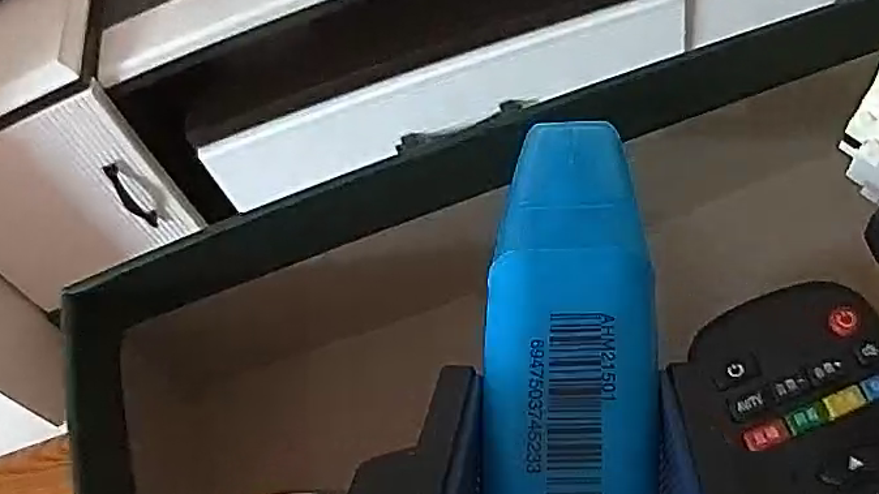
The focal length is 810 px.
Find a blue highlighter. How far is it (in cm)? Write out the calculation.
Position in the image: (569, 447)
Opposite edges: (480, 437), (660, 441)
Size in the image = sqrt((660 - 480)^2 + (441 - 437)^2) = 180 px
True size ≈ 2.4 cm
Depth = focal length * true size / size in the image = 810 * 2.4 / 180 = 10.8 cm
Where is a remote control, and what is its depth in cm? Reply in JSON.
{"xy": [843, 447], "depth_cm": 14.7}
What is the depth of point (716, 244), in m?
0.188
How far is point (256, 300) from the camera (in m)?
0.157
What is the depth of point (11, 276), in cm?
86.5
